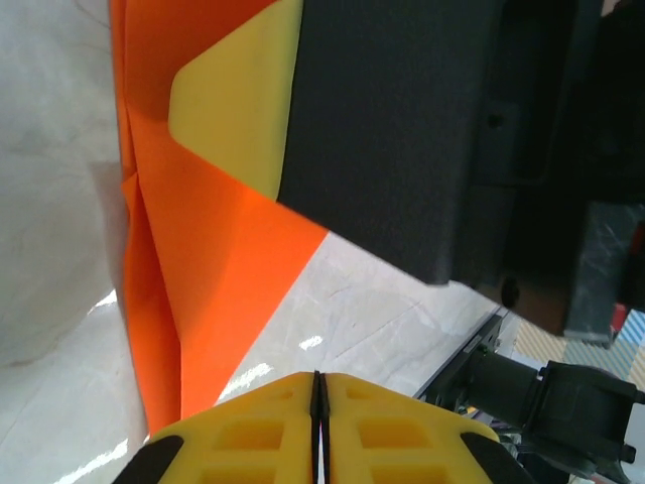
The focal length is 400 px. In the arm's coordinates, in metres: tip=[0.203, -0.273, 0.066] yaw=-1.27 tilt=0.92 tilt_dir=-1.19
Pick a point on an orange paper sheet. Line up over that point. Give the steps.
Orange paper sheet: pixel (216, 252)
Where the gripper would land: (191, 322)
Error right in the picture ~ 0.011 m
Error up in the picture ~ 0.020 m
Picture right, in the arm's axes = (cos(yaw), sin(yaw)) = (cos(-1.27), sin(-1.27)) = (0.296, -0.955)
Picture up, in the arm's axes = (-sin(yaw), cos(yaw)) = (0.955, 0.296)
Move = error right * picture right + error up * picture up = 0.011 * (0.296, -0.955) + 0.020 * (0.955, 0.296) = (0.022, -0.005) m
Target = tip + move = (0.203, -0.273) + (0.022, -0.005) = (0.225, -0.278) m
Distance to move = sqrt(0.022**2 + (-0.005)**2) = 0.023 m
Lined up before moving (within 0.02 m)? 0.023 >= 0.02, so no
